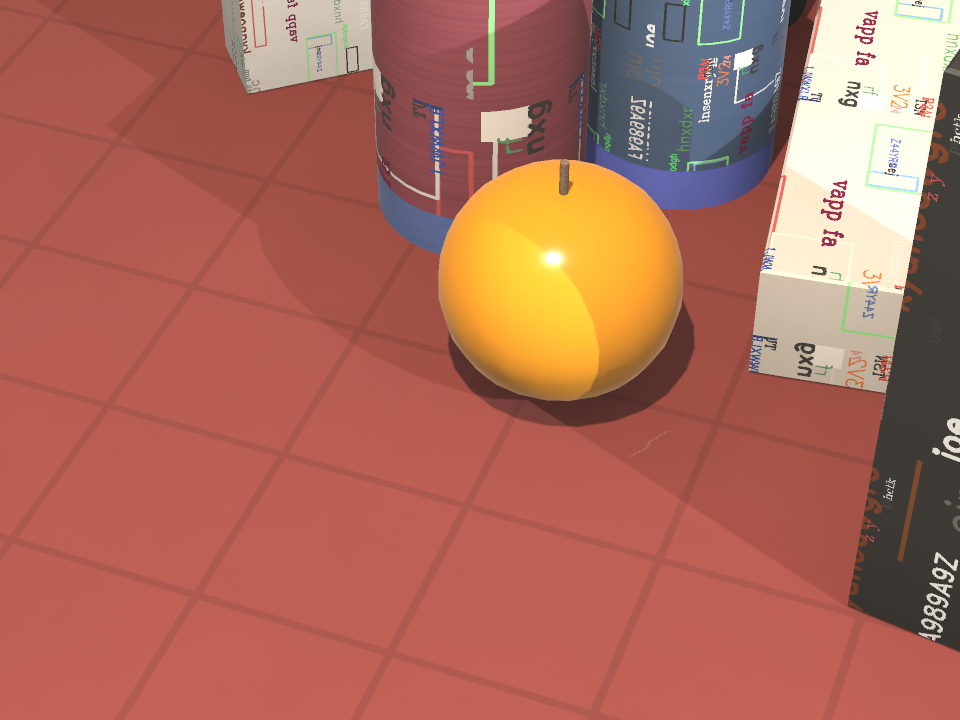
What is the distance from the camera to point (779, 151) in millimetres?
688

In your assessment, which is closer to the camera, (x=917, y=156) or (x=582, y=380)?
(x=582, y=380)

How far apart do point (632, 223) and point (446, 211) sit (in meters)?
0.083

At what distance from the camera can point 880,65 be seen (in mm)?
656

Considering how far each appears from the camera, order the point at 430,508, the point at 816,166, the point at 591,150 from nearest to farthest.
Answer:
the point at 430,508 < the point at 816,166 < the point at 591,150

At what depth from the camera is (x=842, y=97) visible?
2.115ft

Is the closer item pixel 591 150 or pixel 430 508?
pixel 430 508

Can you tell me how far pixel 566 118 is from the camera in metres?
0.628

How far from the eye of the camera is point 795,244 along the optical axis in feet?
1.955

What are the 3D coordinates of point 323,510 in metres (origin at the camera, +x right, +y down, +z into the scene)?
(-0.041, 0.040, 0.576)

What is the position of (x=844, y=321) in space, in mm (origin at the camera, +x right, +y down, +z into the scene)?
(99, -10, 593)

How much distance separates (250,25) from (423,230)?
0.097 meters

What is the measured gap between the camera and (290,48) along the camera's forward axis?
0.702m

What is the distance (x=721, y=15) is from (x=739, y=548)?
155 mm

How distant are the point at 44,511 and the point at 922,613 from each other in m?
0.228

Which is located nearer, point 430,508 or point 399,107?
point 430,508

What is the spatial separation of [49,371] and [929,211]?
267mm

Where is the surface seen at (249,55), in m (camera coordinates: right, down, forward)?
(-0.074, -0.097, 0.698)

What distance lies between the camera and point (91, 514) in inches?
22.63

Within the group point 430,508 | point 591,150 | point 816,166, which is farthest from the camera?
point 591,150

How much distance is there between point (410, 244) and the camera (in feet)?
2.148

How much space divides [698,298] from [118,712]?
213mm

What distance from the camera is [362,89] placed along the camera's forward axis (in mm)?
711
